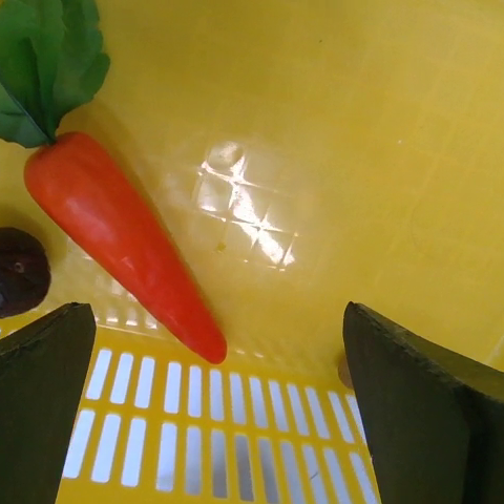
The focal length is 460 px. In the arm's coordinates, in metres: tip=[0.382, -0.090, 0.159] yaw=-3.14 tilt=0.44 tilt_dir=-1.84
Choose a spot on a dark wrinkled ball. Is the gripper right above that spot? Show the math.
Dark wrinkled ball: pixel (3, 261)
Where the gripper would land: (191, 186)
Error right in the image: about -0.105 m
Error up in the image: about -0.030 m
Image right, in the arm's axes = (cos(yaw), sin(yaw)) = (cos(-3.14), sin(-3.14)) = (-1.000, -0.002)
Image up, in the arm's axes = (-sin(yaw), cos(yaw)) = (0.002, -1.000)
Move = error right * image right + error up * image up = -0.105 * (-1.000, -0.002) + (-0.030) * (0.002, -1.000) = (0.105, 0.030) m
New position = tip + move = (0.382, -0.090) + (0.105, 0.030) = (0.487, -0.060) m
Distance to move = sqrt(0.105^2 + 0.030^2) = 0.109 m
Lined up (within 0.02 m)? 0.109 >= 0.02, so no
